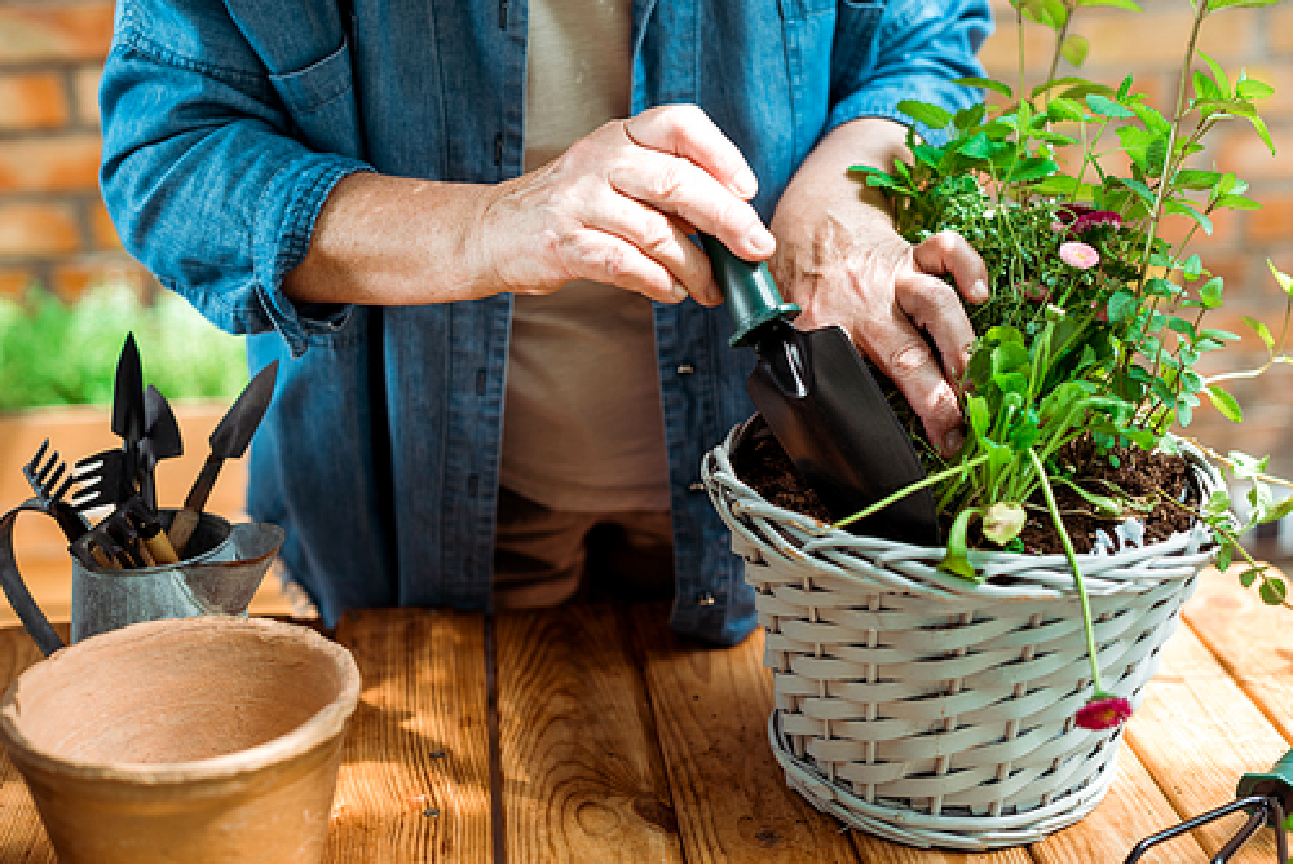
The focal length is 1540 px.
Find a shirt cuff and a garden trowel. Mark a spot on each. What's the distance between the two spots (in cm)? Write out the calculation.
Shirt cuff: pixel (293, 244), depth ≈ 105.1 cm
Garden trowel: pixel (826, 407), depth ≈ 91.4 cm
Offset across the image ≈ 36.6 cm
Depth offset = 105.1 − 91.4 = 13.7 cm
Distance = √(offset across the image² + depth offset²) = √(36.6² + 13.7²) = 39.1 cm
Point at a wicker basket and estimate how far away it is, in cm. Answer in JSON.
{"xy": [947, 668], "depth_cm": 87.4}
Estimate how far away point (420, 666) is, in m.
1.13
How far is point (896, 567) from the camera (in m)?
0.84
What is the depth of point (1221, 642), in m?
1.15
